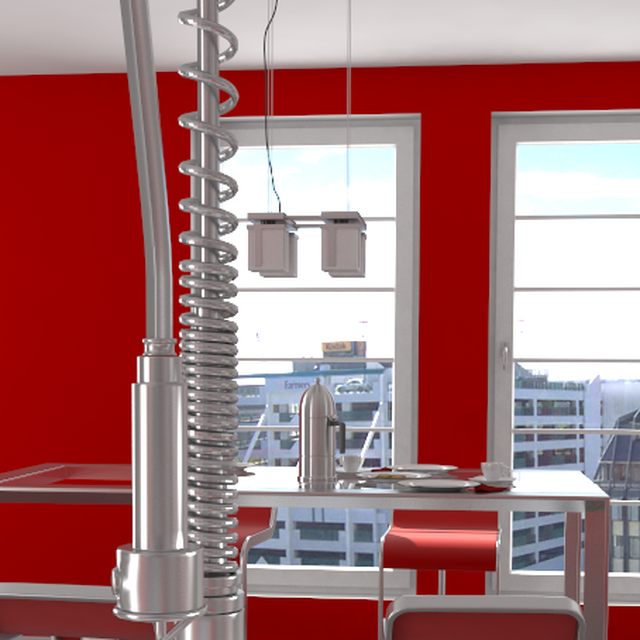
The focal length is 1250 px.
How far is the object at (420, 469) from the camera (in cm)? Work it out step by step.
Opposite edges: (391, 468), (458, 468)
Physical span ~ 20.2 cm
Span in pixels = 458 - 391 = 67 px
Distance from the camera = focal length * physical span / span in pixels = 1250 * 20.2 / 67 = 376.9 cm
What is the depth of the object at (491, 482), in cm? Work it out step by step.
Opposite edges: (468, 480), (514, 482)
Physical span ~ 12.7 cm
Span in pixels = sqrt((514 - 468)**2 + (482 - 480)**2) = 46 px
Distance from the camera = focal length * physical span / span in pixels = 1250 * 12.7 / 46 = 345.1 cm
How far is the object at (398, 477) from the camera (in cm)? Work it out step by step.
Opposite edges: (356, 476), (432, 476)
Physical span ~ 21.1 cm
Span in pixels = 432 - 356 = 76 px
Distance from the camera = focal length * physical span / span in pixels = 1250 * 21.1 / 76 = 347.0 cm
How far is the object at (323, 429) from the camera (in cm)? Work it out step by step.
Opposite edges: (317, 381), (316, 490)
Physical span ~ 30.8 cm
Span in pixels = sqrt((317 - 316)**2 + (490 - 381)**2) = 109 px
Distance from the camera = focal length * physical span / span in pixels = 1250 * 30.8 / 109 = 353.2 cm
